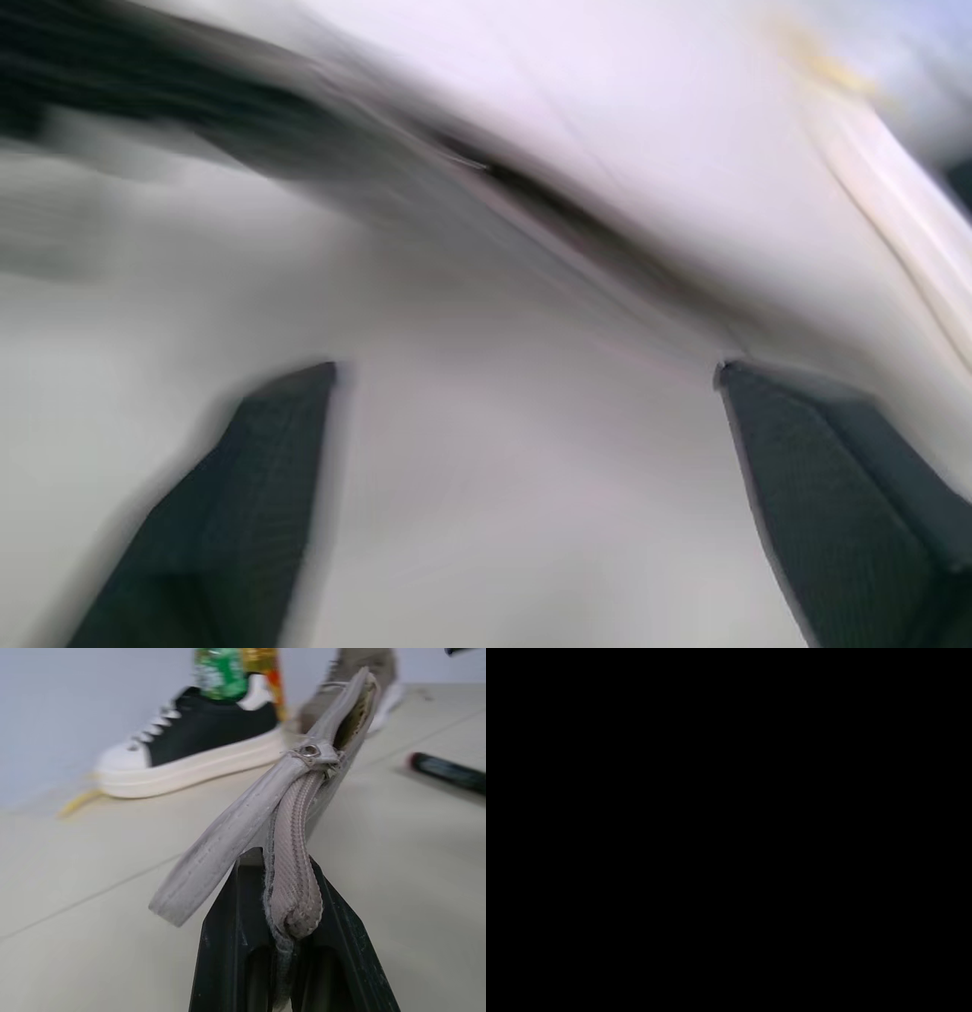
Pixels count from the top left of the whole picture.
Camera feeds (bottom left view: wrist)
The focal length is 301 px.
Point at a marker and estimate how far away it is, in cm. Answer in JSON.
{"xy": [449, 773], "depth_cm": 26.6}
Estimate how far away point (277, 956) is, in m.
0.060
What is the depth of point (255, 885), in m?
0.069
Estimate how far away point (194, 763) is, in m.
0.366
